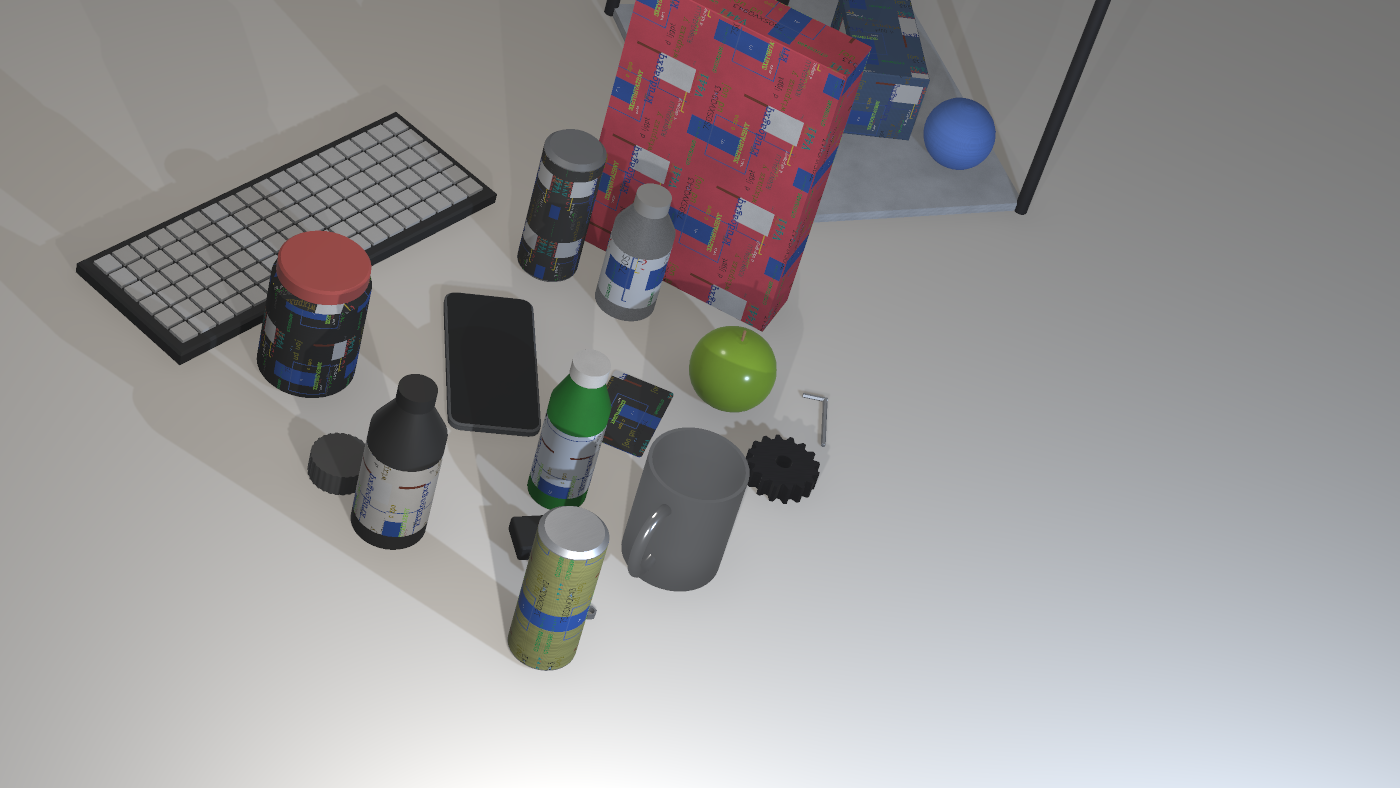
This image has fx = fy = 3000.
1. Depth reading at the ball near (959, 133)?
About 9.0 feet
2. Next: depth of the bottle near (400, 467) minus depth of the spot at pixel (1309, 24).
About -2.8 feet
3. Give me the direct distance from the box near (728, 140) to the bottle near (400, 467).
About 1.4 feet
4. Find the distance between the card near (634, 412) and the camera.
About 8.1 feet
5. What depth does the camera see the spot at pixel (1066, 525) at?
About 8.2 feet
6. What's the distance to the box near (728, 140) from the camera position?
About 8.2 feet
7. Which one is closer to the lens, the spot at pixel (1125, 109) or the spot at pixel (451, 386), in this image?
The spot at pixel (451, 386)
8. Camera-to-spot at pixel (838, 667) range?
About 7.7 feet
